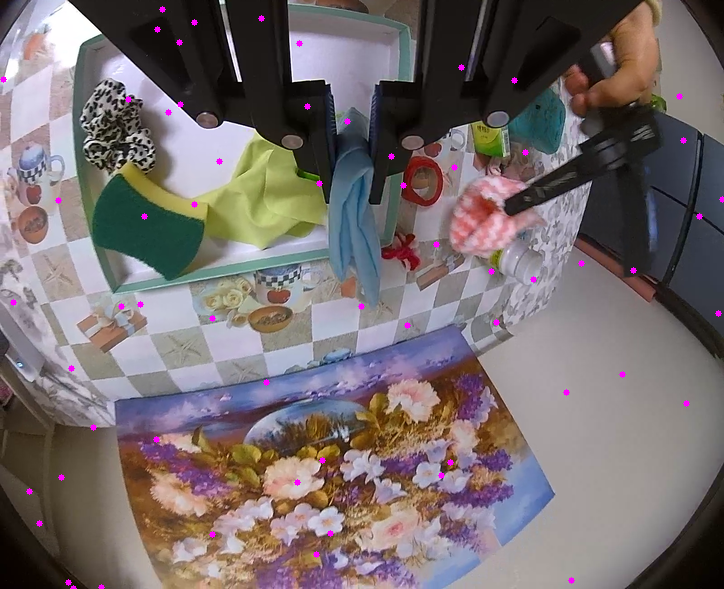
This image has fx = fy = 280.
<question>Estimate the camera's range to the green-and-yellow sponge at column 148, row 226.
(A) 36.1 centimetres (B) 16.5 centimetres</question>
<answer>B</answer>
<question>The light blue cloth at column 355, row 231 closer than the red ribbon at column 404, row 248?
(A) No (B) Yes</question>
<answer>B</answer>
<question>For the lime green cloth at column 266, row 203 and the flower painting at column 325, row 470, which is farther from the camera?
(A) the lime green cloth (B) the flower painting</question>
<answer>B</answer>
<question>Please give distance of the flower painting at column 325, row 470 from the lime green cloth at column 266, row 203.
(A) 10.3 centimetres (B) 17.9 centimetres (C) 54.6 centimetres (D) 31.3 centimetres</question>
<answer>D</answer>
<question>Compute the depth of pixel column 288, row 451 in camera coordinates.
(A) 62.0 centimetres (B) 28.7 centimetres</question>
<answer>B</answer>
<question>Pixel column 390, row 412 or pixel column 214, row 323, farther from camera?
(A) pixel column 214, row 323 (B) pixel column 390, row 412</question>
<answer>B</answer>
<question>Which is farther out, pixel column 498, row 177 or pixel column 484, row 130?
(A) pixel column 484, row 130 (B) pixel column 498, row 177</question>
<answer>A</answer>
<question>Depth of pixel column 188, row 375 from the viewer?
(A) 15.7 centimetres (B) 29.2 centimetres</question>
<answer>B</answer>
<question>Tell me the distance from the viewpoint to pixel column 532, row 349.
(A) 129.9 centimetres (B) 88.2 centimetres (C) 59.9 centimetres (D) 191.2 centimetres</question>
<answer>C</answer>
